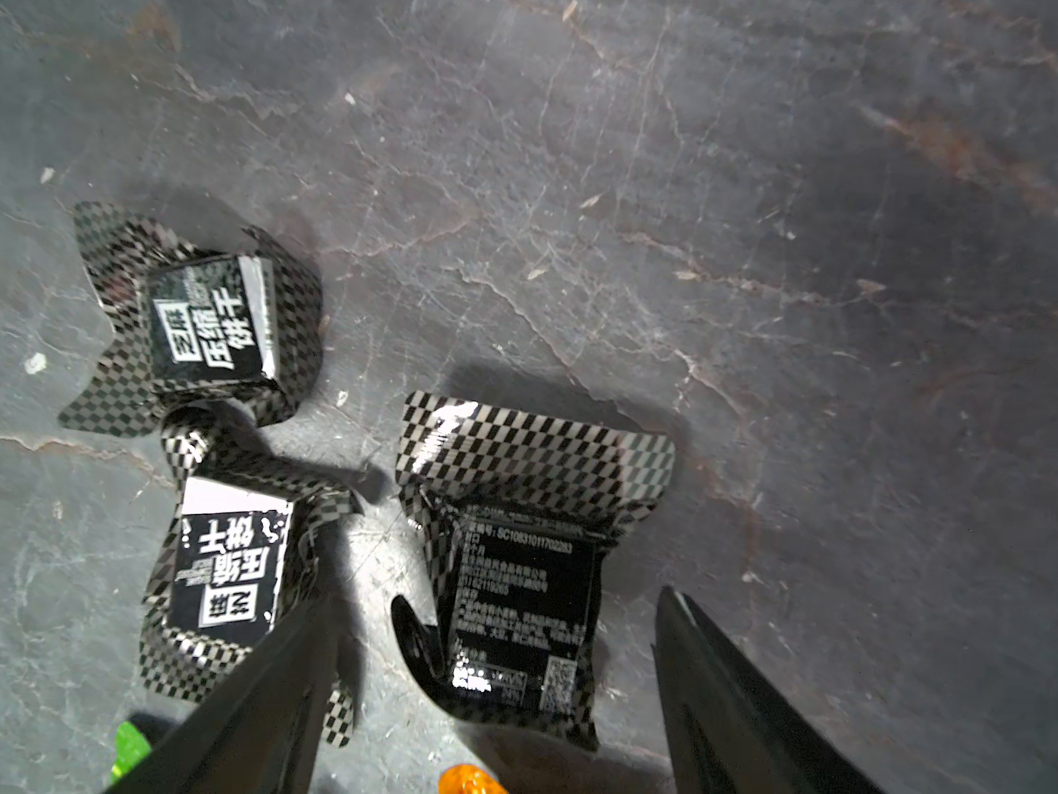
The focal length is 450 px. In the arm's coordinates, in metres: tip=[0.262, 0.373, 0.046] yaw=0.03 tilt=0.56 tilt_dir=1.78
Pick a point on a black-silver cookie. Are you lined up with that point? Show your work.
Black-silver cookie: pixel (514, 550)
Going straight down, the gripper lands at: (496, 608)
Gap right in the image ~ 0.004 m
Gap up in the image ~ 0.013 m
Image right, in the arm's axes = (cos(yaw), sin(yaw)) = (cos(0.03), sin(0.03)) = (1.000, 0.030)
Image up, in the arm's axes = (-sin(yaw), cos(yaw)) = (-0.030, 1.000)
Move = gap right * image right + gap up * image up = 0.004 * (1.000, 0.030) + 0.013 * (-0.030, 1.000) = (0.004, 0.013) m
New position = tip + move = (0.262, 0.373) + (0.004, 0.013) = (0.266, 0.386) m
Length of the move = sqrt(0.004**2 + 0.013**2) = 0.014 m
Lined up (within 0.02 m)? 0.014 < 0.02, so yes
